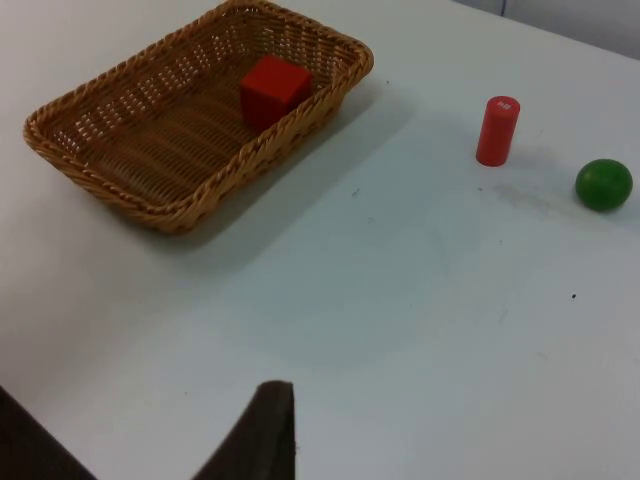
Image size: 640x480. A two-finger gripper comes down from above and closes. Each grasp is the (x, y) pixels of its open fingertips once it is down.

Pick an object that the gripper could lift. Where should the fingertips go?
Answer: [[469, 128], [524, 137]]

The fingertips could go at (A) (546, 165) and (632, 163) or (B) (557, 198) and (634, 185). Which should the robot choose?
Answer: B

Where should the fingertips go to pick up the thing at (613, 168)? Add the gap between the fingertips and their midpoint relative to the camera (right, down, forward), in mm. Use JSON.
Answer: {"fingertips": [[560, 183], [638, 209]], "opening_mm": 66, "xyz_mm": [243, -53, 534]}

